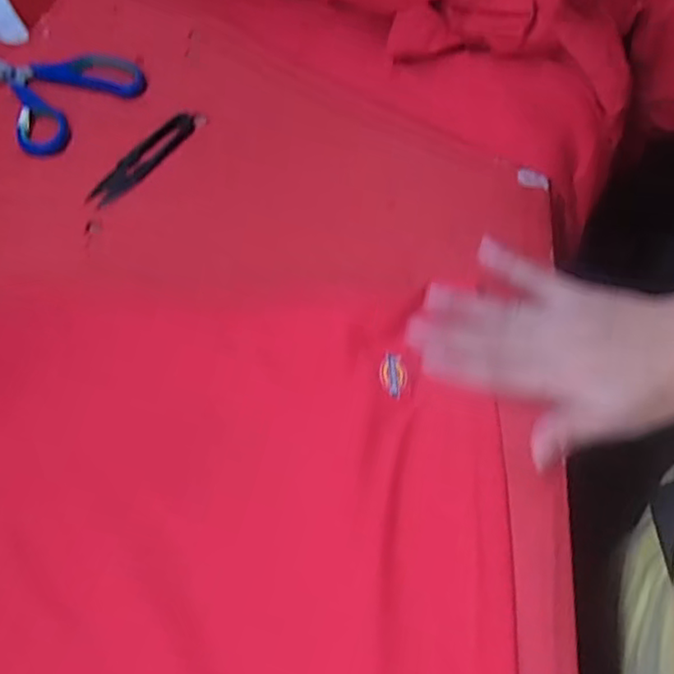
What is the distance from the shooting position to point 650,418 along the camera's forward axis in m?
0.347

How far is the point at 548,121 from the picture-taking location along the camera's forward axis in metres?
0.473

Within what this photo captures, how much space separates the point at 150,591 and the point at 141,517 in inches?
1.59

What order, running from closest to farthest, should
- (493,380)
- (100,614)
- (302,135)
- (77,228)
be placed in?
(100,614)
(493,380)
(77,228)
(302,135)

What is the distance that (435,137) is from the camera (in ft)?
1.568

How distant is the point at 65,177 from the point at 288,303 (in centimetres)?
19.9

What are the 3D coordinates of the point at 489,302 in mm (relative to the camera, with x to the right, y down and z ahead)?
(93, -21, 389)

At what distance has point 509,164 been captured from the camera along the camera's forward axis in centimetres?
46.8

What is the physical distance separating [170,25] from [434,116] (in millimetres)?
245

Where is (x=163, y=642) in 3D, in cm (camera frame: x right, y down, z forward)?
(-9.0, 15.9, 33.2)

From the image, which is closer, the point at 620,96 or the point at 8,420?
the point at 8,420

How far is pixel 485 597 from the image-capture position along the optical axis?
0.336m

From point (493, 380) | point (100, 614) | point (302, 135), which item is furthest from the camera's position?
point (302, 135)

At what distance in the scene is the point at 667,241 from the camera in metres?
0.673

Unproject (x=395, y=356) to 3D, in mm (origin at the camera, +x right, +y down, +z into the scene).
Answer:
(36, 12, 389)

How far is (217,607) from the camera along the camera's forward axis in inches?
13.40

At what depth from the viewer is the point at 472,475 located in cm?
36.6

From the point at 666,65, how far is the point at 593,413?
1.093 feet

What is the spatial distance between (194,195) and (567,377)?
284 millimetres

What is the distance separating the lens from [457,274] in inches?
15.83

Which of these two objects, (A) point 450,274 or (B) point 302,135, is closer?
(A) point 450,274

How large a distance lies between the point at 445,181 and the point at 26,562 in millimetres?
356

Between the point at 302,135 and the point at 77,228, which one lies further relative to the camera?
the point at 302,135
